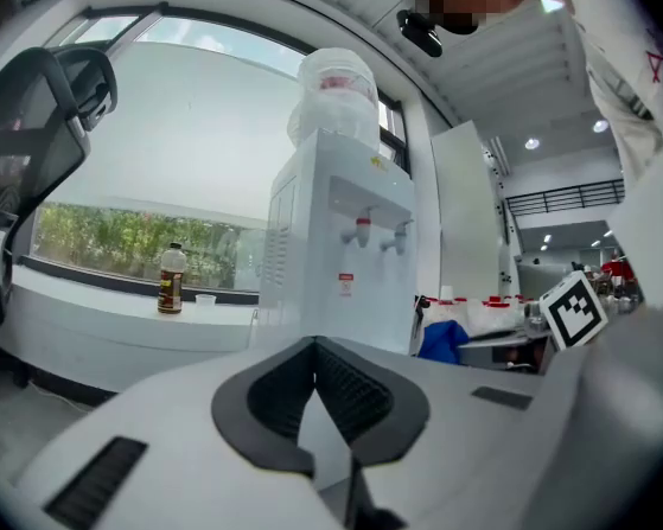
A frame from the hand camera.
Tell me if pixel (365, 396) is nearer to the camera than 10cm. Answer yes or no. yes
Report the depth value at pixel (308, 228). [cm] 25.6cm
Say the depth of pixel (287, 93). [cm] 92.0cm
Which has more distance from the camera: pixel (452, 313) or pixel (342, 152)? pixel (452, 313)
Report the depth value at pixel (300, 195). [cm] 29.1cm
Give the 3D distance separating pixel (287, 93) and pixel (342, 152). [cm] 124.3cm
